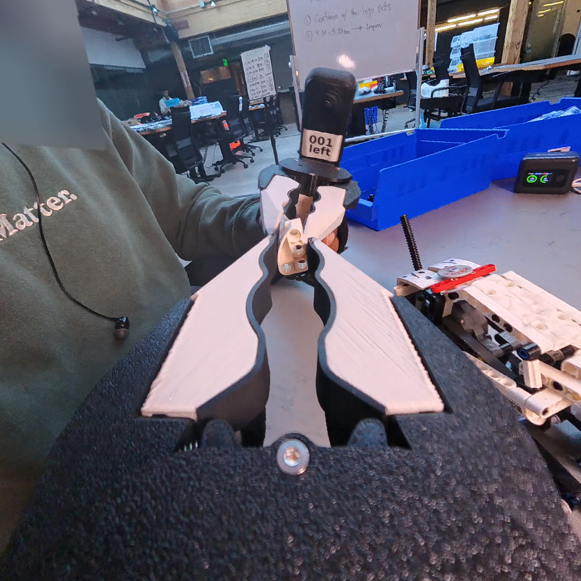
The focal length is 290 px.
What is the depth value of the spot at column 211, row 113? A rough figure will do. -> 391 centimeters.
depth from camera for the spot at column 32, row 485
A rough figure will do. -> 20 centimeters.
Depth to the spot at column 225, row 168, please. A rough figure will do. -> 481 centimeters.
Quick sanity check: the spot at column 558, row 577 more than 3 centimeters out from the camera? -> Yes.
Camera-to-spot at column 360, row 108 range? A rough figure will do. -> 268 centimeters.
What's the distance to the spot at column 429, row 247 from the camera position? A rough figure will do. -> 41 centimeters.
